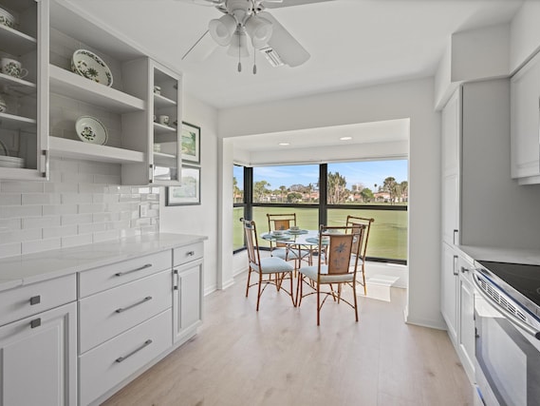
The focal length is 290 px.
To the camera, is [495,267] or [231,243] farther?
[231,243]

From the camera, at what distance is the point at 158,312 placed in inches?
82.8

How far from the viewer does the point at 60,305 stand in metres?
1.45

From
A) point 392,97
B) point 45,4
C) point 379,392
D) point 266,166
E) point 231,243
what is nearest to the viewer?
point 45,4

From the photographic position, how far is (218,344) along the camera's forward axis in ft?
8.08

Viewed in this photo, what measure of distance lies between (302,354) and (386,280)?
7.96 ft

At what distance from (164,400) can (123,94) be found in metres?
2.11

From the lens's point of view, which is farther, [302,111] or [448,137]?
[302,111]

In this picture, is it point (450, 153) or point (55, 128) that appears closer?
point (55, 128)

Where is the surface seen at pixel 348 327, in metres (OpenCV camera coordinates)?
(0.76, 1.21, 2.82)

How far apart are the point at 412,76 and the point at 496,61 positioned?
82cm

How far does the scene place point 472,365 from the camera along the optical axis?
72.9 inches

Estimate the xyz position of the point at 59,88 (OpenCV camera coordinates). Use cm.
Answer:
(-138, -75, 186)

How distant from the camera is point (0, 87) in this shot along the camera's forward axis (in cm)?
145

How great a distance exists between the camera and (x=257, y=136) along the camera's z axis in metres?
3.77

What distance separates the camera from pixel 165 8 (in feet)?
6.07

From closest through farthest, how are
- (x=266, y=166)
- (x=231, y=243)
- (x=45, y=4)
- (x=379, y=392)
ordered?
1. (x=45, y=4)
2. (x=379, y=392)
3. (x=231, y=243)
4. (x=266, y=166)

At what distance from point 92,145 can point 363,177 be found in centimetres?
384

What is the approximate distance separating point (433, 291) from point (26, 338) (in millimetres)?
3130

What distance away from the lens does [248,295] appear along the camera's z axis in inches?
144

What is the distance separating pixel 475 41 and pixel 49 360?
10.9ft

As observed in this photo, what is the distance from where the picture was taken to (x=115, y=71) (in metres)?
2.34

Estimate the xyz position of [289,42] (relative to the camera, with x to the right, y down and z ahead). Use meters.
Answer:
(0.10, -0.85, 1.54)
